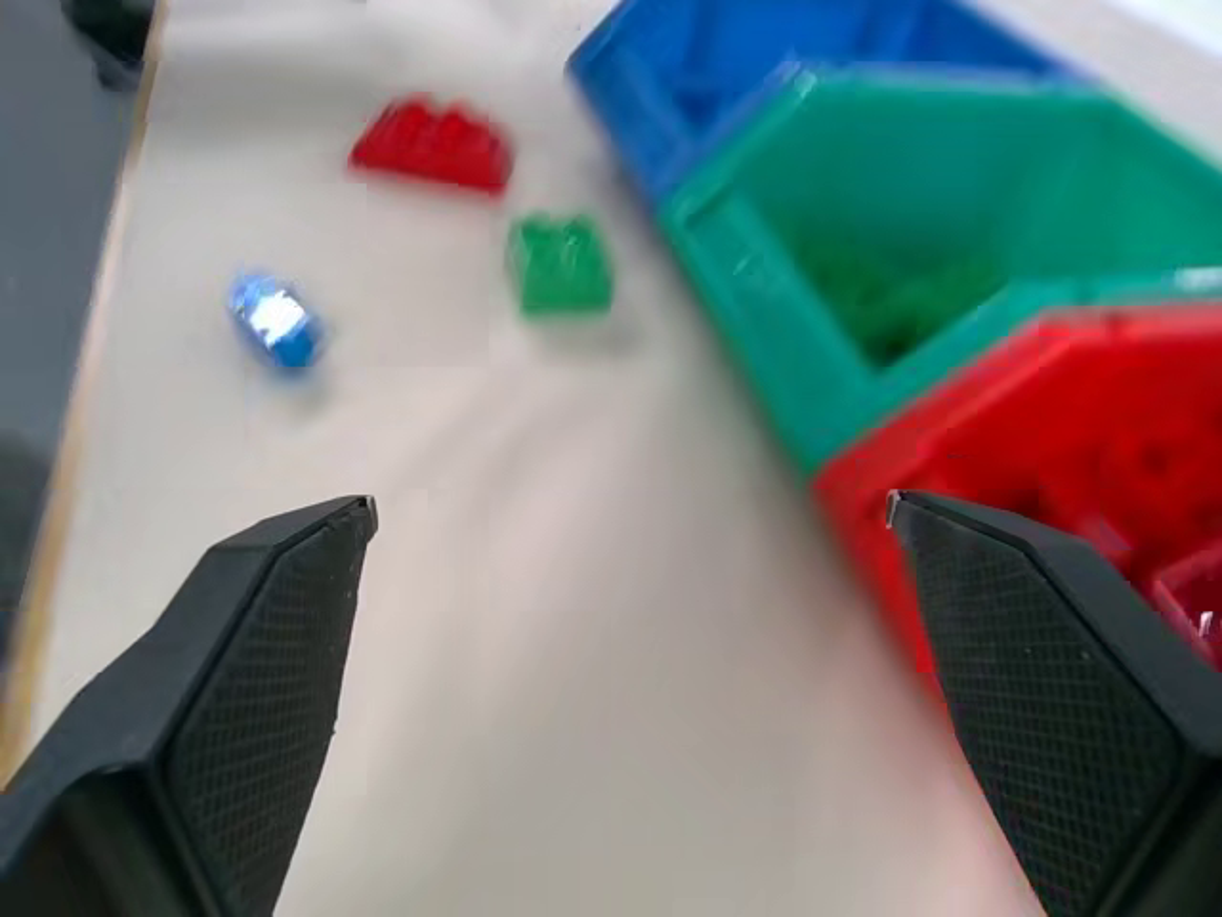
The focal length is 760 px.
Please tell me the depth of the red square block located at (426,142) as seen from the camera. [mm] 299 mm
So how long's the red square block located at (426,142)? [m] 0.056 m
